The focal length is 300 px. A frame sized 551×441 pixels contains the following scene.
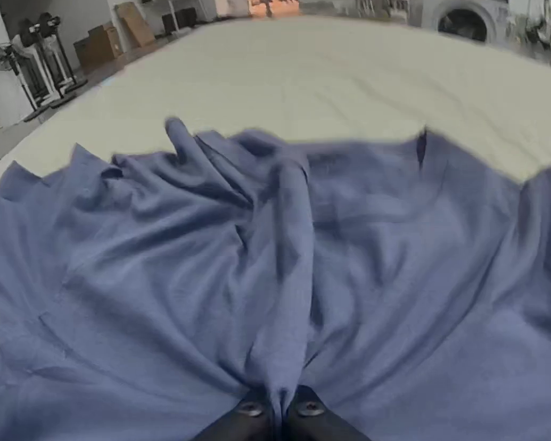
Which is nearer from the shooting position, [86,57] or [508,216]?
[508,216]

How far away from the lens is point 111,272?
0.170 metres

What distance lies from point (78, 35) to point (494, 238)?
609.7 centimetres

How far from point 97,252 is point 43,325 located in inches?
2.56

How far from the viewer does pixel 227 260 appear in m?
0.180

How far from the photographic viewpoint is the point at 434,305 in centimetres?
15.1

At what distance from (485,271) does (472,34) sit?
7.358 ft

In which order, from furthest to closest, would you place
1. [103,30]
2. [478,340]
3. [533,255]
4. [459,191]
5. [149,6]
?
[149,6]
[103,30]
[459,191]
[533,255]
[478,340]

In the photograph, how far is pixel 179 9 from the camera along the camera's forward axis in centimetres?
464.2

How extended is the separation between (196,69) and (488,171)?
0.437 metres

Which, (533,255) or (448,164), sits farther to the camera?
(448,164)

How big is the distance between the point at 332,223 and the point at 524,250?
0.142m

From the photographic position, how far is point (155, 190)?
220 millimetres

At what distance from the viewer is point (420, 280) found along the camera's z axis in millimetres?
160

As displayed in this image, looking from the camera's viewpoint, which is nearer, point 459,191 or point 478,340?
point 478,340

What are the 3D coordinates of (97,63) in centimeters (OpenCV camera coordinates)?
(-291.8, -267.7, 404.8)

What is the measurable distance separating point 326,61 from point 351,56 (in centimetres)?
5.9

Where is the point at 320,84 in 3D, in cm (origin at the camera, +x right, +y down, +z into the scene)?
(5.4, -17.0, 35.0)

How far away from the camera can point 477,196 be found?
0.195 meters

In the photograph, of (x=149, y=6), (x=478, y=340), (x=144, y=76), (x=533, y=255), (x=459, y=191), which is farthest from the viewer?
(x=149, y=6)

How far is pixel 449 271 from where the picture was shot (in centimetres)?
16.2

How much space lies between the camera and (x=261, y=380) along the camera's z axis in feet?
0.423

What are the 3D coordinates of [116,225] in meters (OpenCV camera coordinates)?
(-0.117, 0.001, 0.203)
